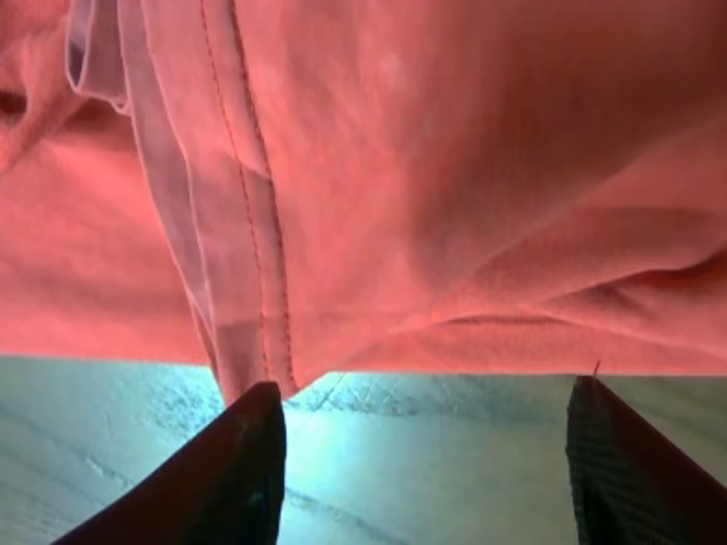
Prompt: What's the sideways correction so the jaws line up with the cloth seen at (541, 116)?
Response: Right: 2.7cm

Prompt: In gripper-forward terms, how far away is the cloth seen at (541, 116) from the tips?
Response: ~6.0cm

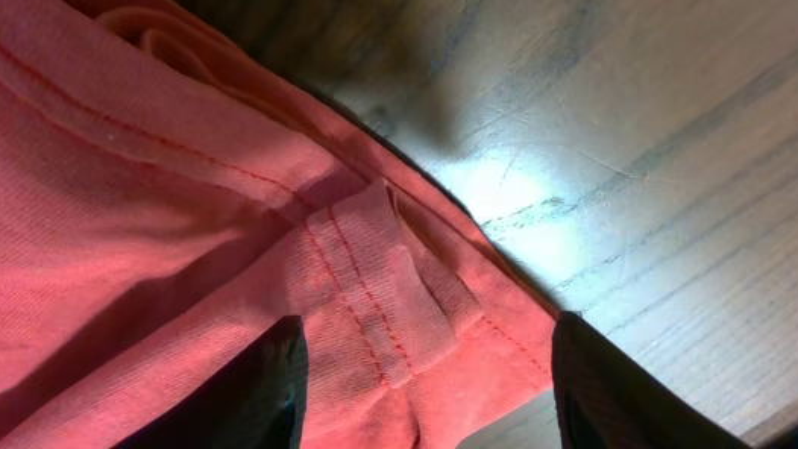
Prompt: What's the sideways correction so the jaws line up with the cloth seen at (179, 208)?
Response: Left: 5.2cm

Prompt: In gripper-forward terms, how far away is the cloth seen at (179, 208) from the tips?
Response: ~2.0cm

